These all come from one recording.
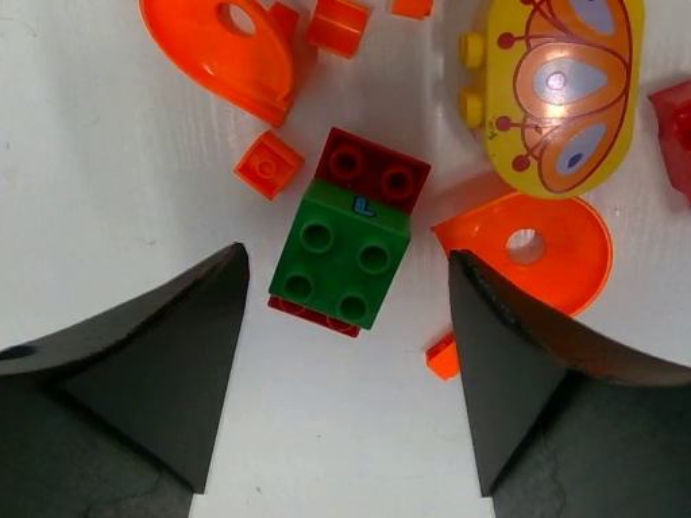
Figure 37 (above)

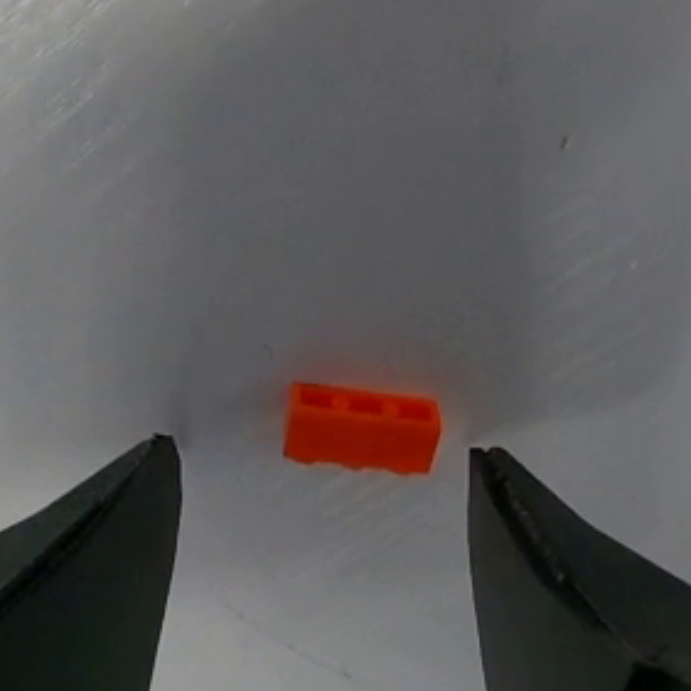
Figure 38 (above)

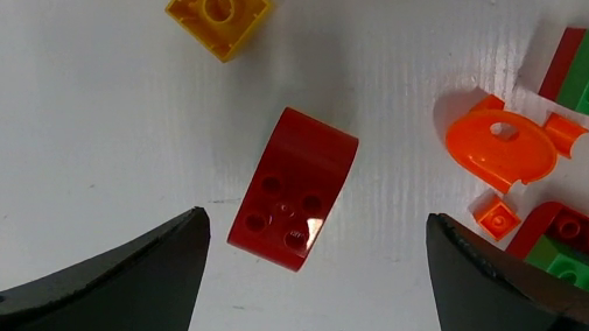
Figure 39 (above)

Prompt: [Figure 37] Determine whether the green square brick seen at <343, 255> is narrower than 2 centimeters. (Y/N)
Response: N

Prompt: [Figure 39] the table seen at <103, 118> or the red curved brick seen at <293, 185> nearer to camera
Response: red curved brick

